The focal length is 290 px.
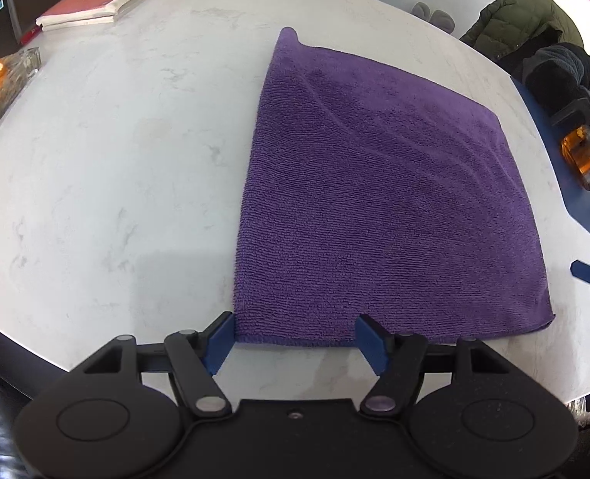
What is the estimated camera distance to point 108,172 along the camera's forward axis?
0.575 ft

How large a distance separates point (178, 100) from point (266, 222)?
14.1 cm

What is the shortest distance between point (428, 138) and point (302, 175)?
14.7 cm

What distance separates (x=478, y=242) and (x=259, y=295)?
19.3 cm

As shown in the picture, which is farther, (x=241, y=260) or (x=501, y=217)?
(x=501, y=217)

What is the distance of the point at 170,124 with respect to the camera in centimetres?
20.0

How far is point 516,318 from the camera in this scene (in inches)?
7.87

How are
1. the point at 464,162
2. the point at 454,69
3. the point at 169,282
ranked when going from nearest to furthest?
the point at 169,282 < the point at 464,162 < the point at 454,69

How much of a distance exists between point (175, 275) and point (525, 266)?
319 millimetres

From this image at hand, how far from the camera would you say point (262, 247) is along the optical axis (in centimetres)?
17.3

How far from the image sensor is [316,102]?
228mm

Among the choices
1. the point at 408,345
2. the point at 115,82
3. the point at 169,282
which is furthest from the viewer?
the point at 115,82

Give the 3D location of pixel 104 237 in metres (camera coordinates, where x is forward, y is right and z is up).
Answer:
(0.159, -0.125, 0.003)

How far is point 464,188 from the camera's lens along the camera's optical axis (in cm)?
23.7

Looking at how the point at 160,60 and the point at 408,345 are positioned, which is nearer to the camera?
the point at 408,345

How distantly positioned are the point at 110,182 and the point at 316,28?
0.310 meters

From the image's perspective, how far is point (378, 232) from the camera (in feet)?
0.642

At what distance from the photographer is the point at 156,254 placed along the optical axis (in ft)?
0.537

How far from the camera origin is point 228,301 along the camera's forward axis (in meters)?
0.163

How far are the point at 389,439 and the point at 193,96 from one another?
260 mm

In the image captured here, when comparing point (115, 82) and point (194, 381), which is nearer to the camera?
point (194, 381)

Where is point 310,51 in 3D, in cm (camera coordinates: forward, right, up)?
(26.7, 1.7, 20.7)

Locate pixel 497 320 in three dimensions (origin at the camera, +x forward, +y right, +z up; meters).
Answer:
(0.195, 0.174, -0.068)
